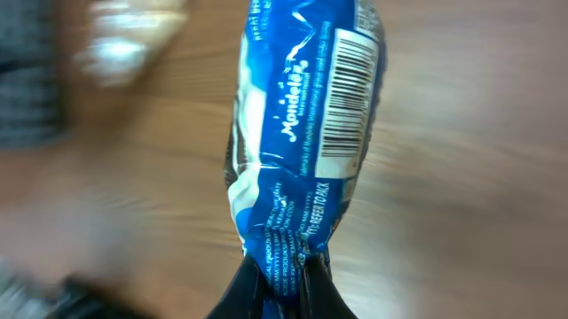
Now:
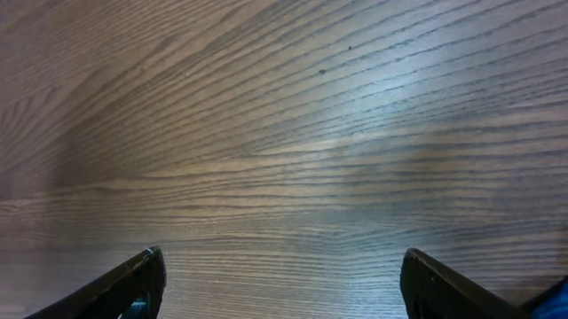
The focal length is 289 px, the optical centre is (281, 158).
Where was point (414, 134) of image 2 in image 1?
[465, 143]
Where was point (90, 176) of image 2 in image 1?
[200, 96]
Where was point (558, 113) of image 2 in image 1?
[561, 159]
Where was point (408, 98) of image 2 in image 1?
[471, 119]
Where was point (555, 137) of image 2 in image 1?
[553, 173]
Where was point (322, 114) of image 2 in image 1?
[408, 110]
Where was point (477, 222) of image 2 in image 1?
[484, 211]
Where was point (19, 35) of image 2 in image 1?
out of view
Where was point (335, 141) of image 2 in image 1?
[410, 131]
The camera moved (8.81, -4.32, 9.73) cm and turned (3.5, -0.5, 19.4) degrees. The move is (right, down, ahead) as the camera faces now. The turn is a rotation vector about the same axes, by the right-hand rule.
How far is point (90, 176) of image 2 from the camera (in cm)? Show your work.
Same point in image 1: (200, 96)
Lens distortion: small
Corrected for the turn = (200, 96) rotated by (-3.5, 0.5, -19.4) degrees = (190, 144)
Parallax in x = 190 − 90 = 100 px
Pixels from centre = 190 − 281 = -91 px
Depth = (focal length × move right − pixels from centre × move ahead) ÷ parallax = (289 × 8.81 − (-91) × 9.73) ÷ 100 = (2546.09 − (-885.43)) ÷ 100 = 3431.52 ÷ 100 = 34.3 cm
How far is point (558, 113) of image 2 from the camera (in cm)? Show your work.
Same point in image 1: (561, 159)
Lens distortion: small
Corrected for the turn = (561, 159) rotated by (-3.5, 0.5, -19.4) degrees = (551, 83)
Parallax in y = 83 − 113 = -30 px
Pixels from centre = 83 − 158 = -75 px
Depth = (focal length × move down − pixels from centre × move ahead) ÷ parallax = (289 × (-4.32) − (-75) × 9.73) ÷ (-30) = (-1248.48 − (-729.75)) ÷ (-30) = -518.73 ÷ (-30) = 17.3 cm
